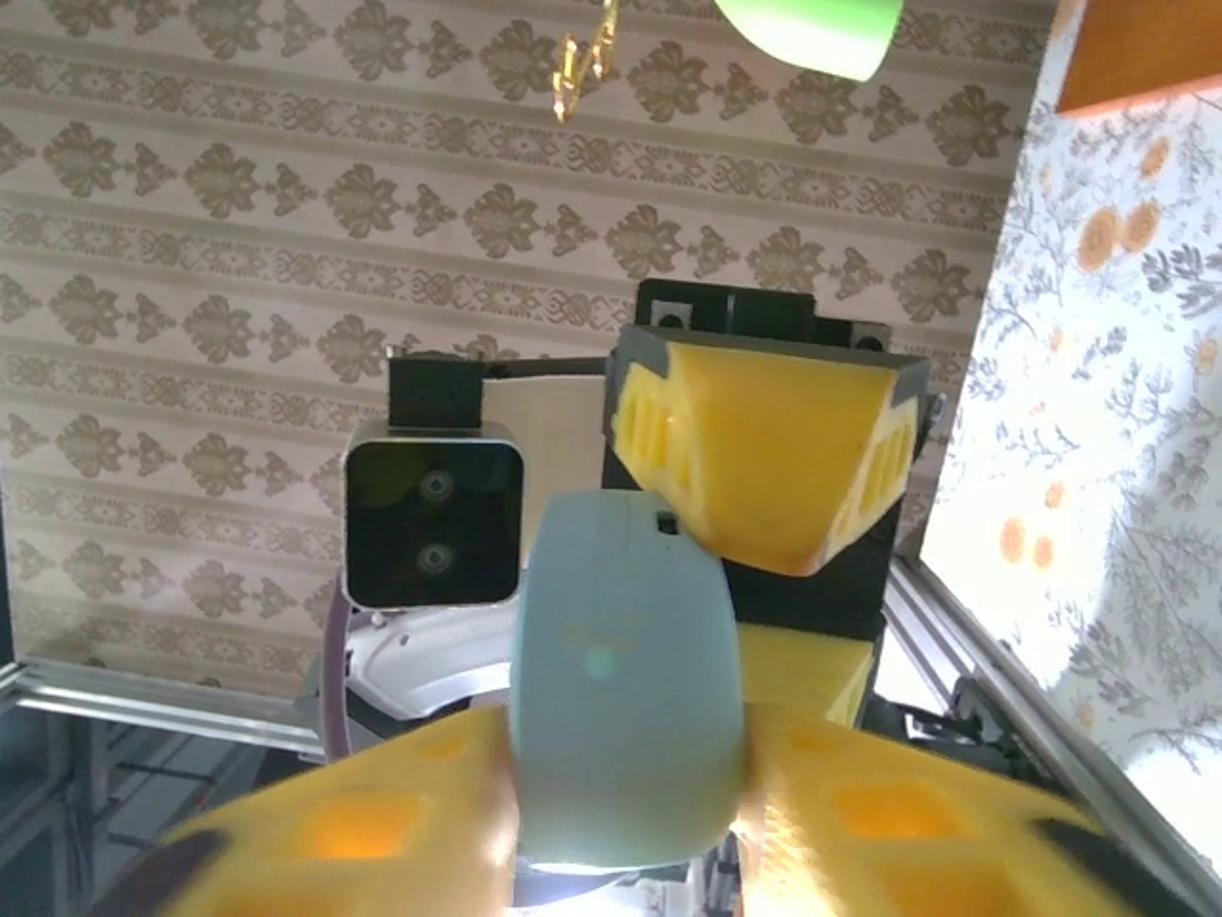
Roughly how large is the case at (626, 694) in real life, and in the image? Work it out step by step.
True size ≈ 4.9 cm
Opposite edges: (626, 491), (626, 868)
Apparent size = 868 - 491 = 377 px
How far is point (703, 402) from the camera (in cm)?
10.4
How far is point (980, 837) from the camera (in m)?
0.06
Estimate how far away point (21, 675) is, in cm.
84.4
